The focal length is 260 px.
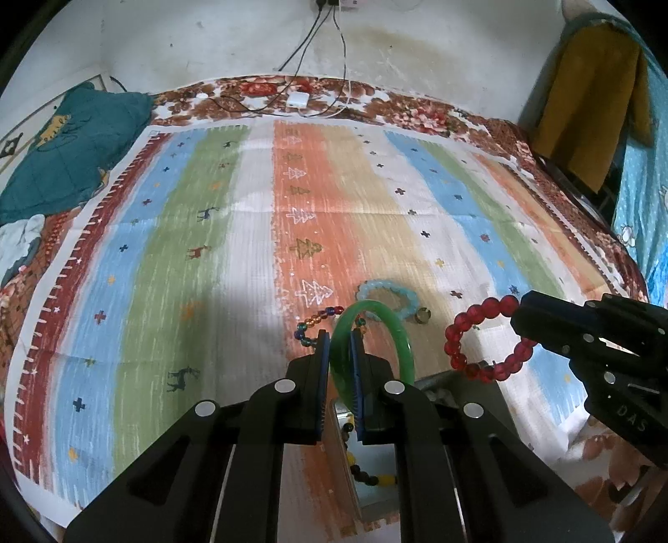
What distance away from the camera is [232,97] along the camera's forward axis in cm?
67.1

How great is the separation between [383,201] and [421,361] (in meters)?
0.283

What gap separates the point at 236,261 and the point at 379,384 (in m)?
0.262

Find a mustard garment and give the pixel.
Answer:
[585, 96]

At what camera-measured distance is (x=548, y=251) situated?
0.466 m

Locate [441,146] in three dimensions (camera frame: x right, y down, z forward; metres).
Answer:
(0.335, -0.420, 0.711)

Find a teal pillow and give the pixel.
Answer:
(71,146)

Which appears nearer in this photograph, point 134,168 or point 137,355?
point 137,355

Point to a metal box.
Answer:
(480, 386)

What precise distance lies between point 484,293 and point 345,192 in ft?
0.922

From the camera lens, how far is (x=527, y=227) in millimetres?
509

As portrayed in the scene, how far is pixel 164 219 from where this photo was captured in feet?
1.050

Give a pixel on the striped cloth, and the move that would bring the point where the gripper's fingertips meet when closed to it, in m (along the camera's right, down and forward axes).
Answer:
[209,234], offset (-0.176, -0.092, 0.186)

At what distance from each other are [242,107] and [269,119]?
0.154 metres

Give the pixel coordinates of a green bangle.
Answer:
[403, 338]

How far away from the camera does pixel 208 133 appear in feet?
1.720

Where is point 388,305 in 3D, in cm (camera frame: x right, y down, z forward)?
(5.9, 3.5, 29.7)

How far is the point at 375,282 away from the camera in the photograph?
31.3cm

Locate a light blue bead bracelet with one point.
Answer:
(390, 293)

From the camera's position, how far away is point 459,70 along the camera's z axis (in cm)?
78.5

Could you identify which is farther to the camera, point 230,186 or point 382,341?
point 230,186

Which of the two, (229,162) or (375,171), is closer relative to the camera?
(229,162)

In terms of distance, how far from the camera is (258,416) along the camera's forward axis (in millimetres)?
64
